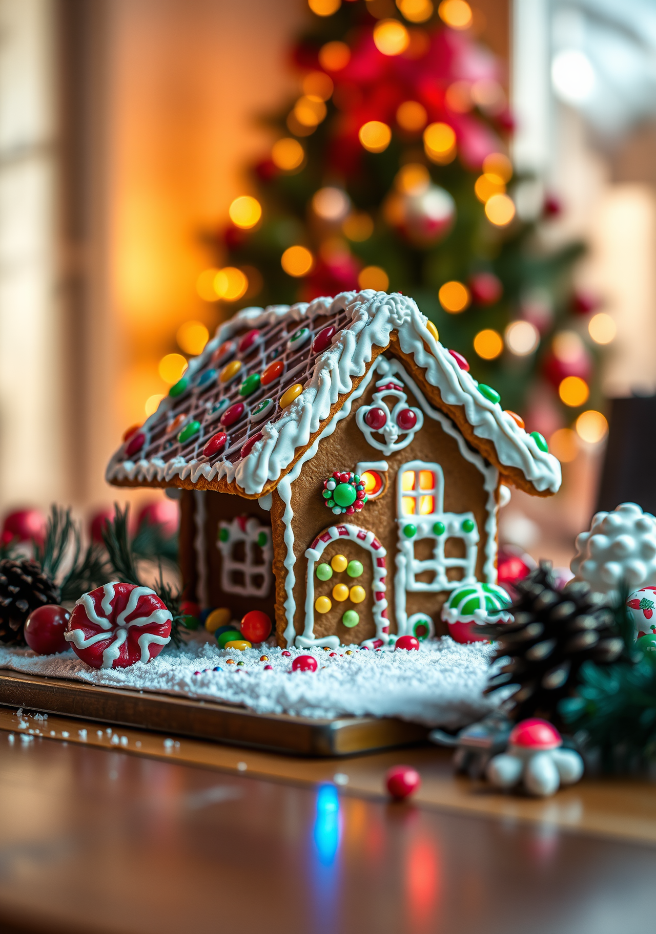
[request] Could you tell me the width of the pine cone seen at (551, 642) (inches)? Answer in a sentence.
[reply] From the image, the width of the pine cone seen at (551, 642) is estimated at 2 inches.
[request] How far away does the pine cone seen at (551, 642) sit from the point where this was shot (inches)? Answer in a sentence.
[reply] The range from the camera to the pine cone seen at (551, 642) is 25 inches.
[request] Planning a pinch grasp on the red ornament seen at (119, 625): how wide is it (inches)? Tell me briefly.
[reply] The red ornament seen at (119, 625) measures 2 inches across.
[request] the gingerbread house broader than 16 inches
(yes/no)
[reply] No
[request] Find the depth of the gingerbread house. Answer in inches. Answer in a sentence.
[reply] Seen from the camera, the gingerbread house lies at a depth of 30 inches.
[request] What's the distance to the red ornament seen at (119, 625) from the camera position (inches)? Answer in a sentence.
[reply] In this image, the depth of the red ornament seen at (119, 625) is roughly 29 inches.
